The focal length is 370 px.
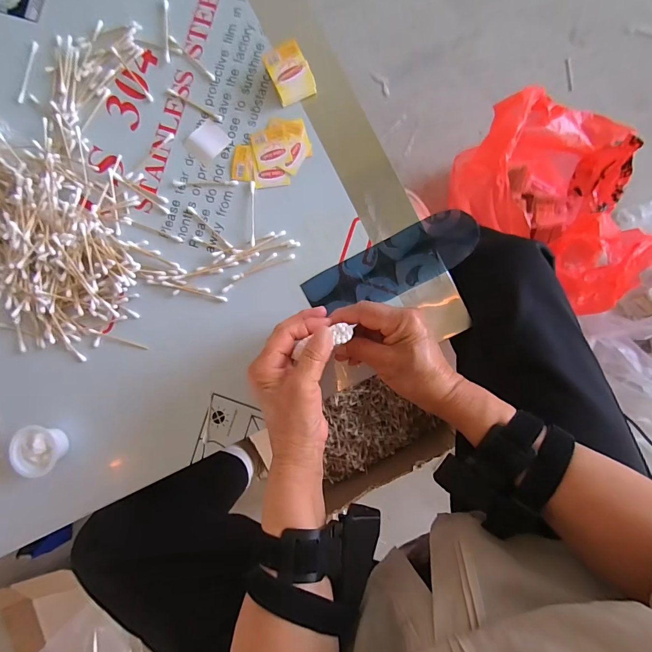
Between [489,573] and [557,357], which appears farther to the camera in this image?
[557,357]

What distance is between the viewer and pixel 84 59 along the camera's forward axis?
0.424 metres

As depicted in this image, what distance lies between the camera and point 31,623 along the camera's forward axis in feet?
3.048

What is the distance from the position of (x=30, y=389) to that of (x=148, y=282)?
0.191m

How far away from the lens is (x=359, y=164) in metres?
0.404

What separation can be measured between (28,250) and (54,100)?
17.9 centimetres

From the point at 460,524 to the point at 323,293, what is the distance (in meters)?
0.253

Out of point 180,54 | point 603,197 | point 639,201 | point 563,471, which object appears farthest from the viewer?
point 639,201

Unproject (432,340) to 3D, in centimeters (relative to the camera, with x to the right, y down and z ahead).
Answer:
(9.3, 1.2, 32.3)

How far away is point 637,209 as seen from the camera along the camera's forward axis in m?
0.781

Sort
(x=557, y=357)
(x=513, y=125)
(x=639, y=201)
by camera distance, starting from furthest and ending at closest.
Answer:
(x=639, y=201), (x=513, y=125), (x=557, y=357)

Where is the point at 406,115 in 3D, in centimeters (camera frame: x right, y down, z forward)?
(18.8, -48.8, 85.7)

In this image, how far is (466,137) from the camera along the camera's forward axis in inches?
33.43

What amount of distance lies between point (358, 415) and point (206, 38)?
2.223 feet

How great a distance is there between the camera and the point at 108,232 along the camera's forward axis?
1.356ft

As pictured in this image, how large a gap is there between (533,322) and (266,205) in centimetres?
29.8

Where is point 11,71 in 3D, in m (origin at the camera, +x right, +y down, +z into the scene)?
(-0.369, -0.299, 0.435)

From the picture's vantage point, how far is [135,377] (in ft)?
1.378

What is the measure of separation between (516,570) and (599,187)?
68.0 cm

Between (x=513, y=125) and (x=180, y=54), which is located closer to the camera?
(x=180, y=54)

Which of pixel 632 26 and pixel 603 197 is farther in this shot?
pixel 632 26

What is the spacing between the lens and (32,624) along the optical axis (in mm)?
930

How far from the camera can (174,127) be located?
1.384ft
